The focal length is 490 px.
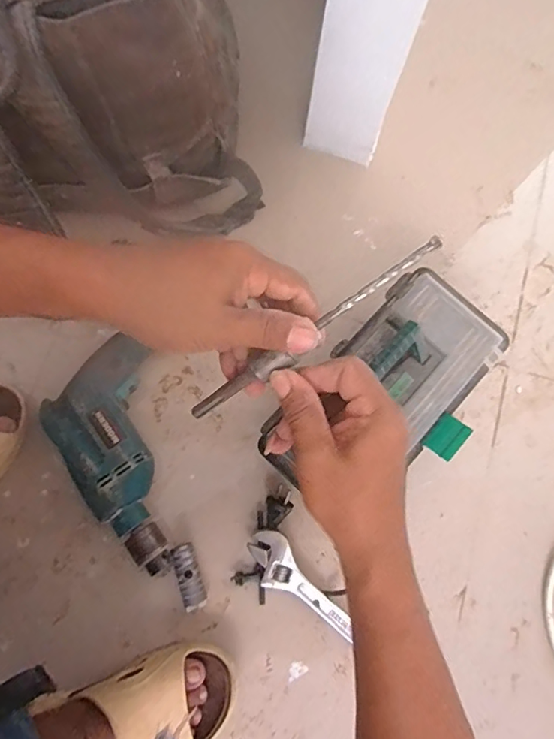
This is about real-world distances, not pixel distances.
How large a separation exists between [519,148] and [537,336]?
30.0 cm

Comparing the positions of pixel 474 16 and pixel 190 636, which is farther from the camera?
pixel 474 16

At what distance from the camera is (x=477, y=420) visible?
655 mm

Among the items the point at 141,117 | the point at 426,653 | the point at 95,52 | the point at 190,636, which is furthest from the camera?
the point at 190,636

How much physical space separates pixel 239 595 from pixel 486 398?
1.336ft

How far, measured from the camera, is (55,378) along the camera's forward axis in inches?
25.18

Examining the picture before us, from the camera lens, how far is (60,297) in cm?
25.8

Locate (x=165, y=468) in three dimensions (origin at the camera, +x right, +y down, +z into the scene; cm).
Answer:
(-14.1, 12.5, 62.1)

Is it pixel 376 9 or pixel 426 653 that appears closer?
pixel 426 653

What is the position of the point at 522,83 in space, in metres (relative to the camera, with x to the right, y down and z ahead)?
(0.391, -0.454, 0.778)

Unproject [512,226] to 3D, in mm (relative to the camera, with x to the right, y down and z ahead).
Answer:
(345, -209, 717)

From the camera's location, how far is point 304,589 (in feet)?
1.900

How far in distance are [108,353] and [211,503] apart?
226 millimetres

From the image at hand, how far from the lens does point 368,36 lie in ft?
1.777

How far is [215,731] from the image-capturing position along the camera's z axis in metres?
0.529

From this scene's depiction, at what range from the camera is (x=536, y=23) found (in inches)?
31.78

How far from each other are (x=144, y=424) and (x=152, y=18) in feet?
1.415

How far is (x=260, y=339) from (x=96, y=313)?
0.093 meters

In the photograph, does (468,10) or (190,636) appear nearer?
(190,636)

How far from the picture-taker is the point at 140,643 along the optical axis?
1.873ft

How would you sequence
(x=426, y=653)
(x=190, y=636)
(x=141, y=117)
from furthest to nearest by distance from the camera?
(x=190, y=636) > (x=141, y=117) > (x=426, y=653)

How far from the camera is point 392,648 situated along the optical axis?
0.267 meters

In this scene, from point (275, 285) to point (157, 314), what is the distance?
73 millimetres
